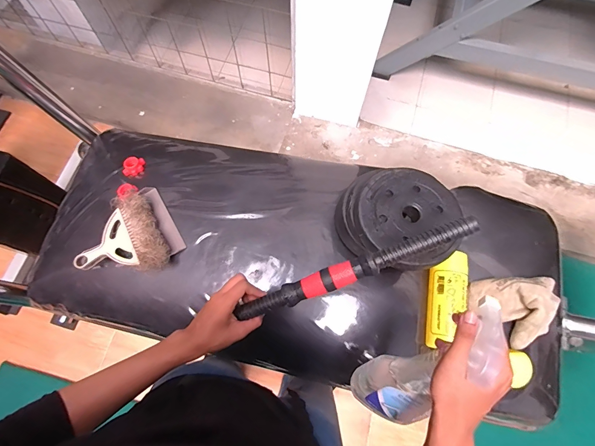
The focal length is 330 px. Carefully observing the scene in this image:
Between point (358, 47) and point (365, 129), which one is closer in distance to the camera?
point (358, 47)

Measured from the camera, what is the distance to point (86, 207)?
0.731m

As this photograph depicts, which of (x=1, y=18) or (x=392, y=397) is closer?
(x=392, y=397)

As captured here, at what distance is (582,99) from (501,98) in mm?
421

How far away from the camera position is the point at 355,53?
115.6 cm

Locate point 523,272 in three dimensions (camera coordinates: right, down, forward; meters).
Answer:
(0.445, 0.098, 0.674)

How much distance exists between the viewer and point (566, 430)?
4.458 feet

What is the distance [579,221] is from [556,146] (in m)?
0.749

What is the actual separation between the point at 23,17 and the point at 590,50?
3.315 meters

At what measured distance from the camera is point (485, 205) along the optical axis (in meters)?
0.758

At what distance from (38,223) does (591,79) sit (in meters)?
2.588

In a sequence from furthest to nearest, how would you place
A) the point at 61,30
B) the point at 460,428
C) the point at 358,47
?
the point at 61,30 → the point at 358,47 → the point at 460,428

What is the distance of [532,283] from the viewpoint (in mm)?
623

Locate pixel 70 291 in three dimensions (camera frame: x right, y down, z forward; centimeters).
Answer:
(-49.7, 14.9, 70.3)

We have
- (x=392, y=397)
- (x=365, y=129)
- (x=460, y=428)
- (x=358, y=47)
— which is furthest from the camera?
(x=365, y=129)

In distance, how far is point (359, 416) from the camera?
1.185 metres

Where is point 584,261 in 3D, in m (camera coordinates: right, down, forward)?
(1.168, 0.158, 1.402)

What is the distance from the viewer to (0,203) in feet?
2.691

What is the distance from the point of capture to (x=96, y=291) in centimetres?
69.4

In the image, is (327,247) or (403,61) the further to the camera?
(403,61)

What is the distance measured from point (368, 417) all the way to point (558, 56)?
2055mm

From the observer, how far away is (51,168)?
58.08 inches

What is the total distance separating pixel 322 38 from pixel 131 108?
976mm
